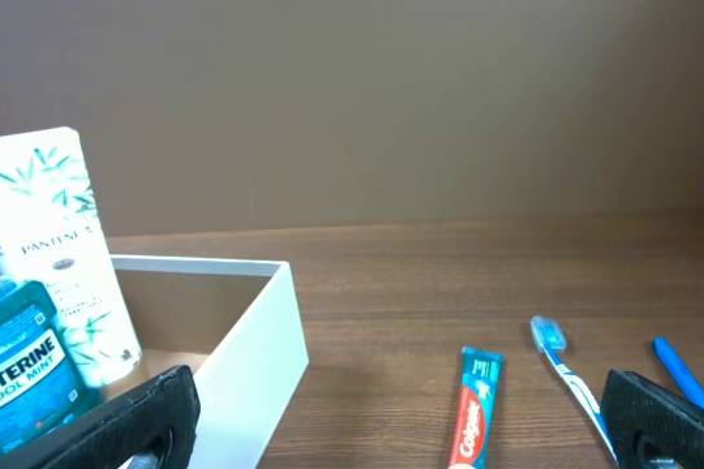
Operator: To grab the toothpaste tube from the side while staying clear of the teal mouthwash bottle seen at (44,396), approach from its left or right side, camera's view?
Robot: Right.
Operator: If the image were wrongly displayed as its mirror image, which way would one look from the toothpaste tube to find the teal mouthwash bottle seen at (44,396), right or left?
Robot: Right.
